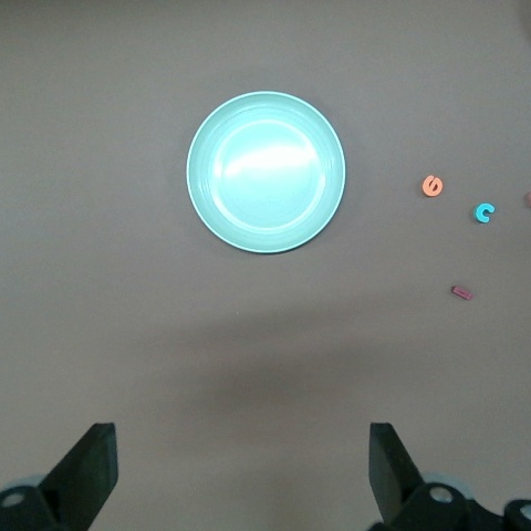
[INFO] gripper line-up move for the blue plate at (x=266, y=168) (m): right by 0.003, up by 0.158
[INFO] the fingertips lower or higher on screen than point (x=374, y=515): higher
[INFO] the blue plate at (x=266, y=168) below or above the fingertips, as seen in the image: above
